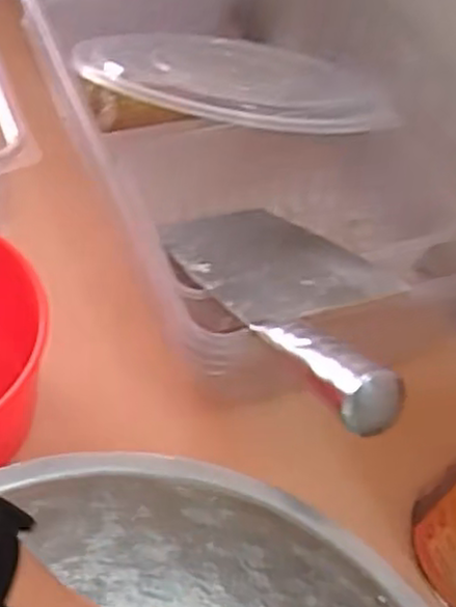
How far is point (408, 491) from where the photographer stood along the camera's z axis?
1.690 feet

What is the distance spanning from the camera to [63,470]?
1.231 ft

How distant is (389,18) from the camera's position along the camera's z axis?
2.276 feet

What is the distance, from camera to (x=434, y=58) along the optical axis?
2.113 ft

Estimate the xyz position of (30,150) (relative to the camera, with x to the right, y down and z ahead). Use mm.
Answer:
(-134, -100, 521)

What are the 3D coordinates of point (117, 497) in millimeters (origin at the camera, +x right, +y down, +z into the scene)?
(-59, 104, 387)

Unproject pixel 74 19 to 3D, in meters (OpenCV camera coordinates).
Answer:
(-0.134, -0.232, 0.683)

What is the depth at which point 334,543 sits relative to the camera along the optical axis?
0.366 metres

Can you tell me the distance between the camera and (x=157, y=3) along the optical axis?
0.688 m

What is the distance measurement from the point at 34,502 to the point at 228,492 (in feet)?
0.338

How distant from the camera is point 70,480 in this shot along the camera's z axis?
0.377 m

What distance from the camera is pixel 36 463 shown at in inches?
14.66

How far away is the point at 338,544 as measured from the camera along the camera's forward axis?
0.365m
